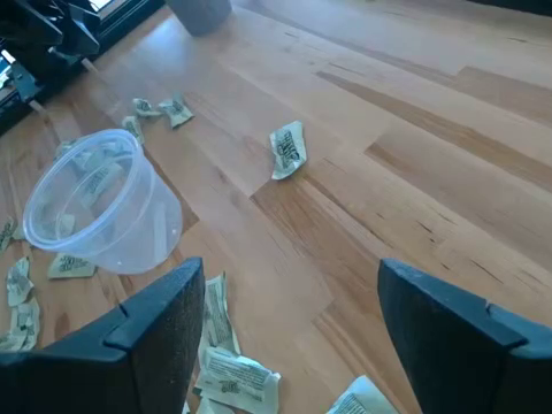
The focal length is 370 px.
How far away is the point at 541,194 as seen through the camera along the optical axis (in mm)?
234

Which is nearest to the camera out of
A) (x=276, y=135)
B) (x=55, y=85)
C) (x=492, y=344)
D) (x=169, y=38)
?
(x=492, y=344)

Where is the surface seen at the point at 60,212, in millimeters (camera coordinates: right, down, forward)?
(-174, 4, 292)

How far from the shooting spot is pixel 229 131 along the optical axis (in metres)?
0.377

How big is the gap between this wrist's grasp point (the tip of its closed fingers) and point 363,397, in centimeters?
13.8

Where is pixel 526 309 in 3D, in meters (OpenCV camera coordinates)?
(0.134, 0.055, 0.204)

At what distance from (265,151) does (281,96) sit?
0.072 meters

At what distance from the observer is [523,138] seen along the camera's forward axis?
0.848ft

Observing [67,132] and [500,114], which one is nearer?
[500,114]

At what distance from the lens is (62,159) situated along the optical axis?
0.298 m

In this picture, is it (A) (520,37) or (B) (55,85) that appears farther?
(B) (55,85)

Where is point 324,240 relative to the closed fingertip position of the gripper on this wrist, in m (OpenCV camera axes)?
(0.029, 0.005, 0.162)

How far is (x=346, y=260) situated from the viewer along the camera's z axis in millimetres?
257

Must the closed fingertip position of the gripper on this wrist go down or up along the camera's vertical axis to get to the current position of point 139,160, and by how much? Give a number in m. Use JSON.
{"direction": "up", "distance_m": 0.053}

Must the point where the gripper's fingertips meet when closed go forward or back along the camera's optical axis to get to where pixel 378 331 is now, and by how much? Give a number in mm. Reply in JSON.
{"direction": "forward", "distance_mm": 115}

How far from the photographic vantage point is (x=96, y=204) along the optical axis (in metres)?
0.313

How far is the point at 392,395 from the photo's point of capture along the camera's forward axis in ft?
0.670

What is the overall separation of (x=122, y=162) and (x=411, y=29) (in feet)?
0.964

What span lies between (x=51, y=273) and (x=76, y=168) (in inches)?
4.88

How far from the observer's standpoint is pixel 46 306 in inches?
13.27

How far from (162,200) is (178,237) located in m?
0.040

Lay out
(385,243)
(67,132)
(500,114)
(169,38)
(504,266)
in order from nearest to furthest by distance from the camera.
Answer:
(504,266), (385,243), (500,114), (67,132), (169,38)

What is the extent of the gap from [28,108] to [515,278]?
69.1 centimetres

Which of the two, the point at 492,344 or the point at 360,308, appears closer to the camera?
the point at 492,344

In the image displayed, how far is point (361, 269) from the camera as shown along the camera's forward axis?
0.818 feet

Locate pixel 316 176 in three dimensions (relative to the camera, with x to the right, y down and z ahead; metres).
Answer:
(0.033, -0.025, 0.306)

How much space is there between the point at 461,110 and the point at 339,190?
0.110m
